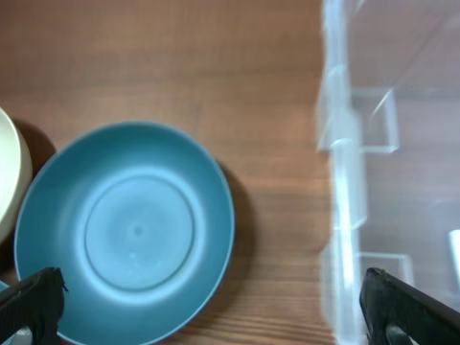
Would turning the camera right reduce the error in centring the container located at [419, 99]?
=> yes
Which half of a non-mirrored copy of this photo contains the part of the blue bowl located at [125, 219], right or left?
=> left
